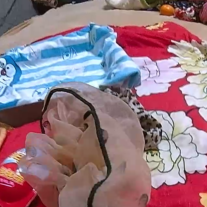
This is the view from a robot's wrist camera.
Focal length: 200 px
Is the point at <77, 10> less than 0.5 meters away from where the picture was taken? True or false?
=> false
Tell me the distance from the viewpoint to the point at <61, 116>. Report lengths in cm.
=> 11.2 centimeters
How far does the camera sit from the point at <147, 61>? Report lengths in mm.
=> 385 millimeters
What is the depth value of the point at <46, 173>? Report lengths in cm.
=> 9.5 centimeters
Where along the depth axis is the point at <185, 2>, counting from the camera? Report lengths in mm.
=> 751 millimeters
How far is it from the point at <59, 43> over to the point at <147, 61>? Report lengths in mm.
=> 207 millimeters
